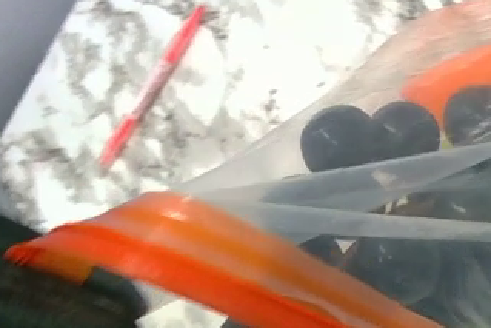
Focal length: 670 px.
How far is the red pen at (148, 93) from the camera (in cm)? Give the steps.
Real size ≈ 14.0 cm
Endpoints: (103, 167), (204, 5)
Size in pixels = sqrt((204 - 103)^2 + (167 - 5)^2) = 191 px
Distance from the camera = focal length * real size / size in pixels = 670 * 14.0 / 191 = 49.1 cm
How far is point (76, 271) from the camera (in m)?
0.105
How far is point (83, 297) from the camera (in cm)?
10.6
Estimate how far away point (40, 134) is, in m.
0.549
